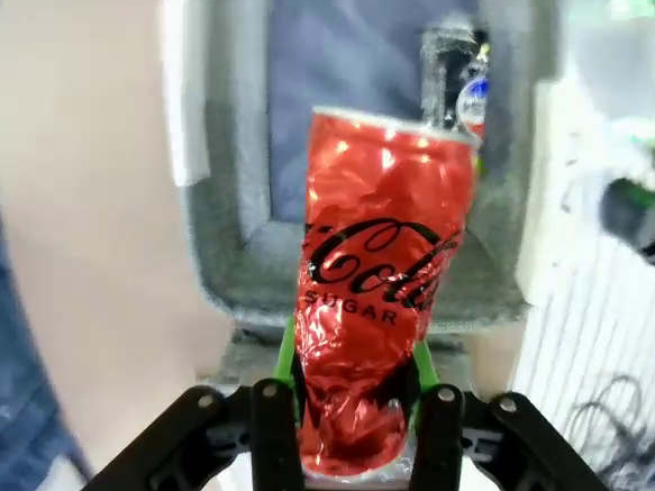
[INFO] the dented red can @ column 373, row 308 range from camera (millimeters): 114
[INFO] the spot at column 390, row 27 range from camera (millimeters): 260
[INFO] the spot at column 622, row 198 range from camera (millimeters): 353
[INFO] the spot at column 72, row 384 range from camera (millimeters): 356
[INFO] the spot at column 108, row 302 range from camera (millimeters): 326
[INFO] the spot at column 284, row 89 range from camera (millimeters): 276
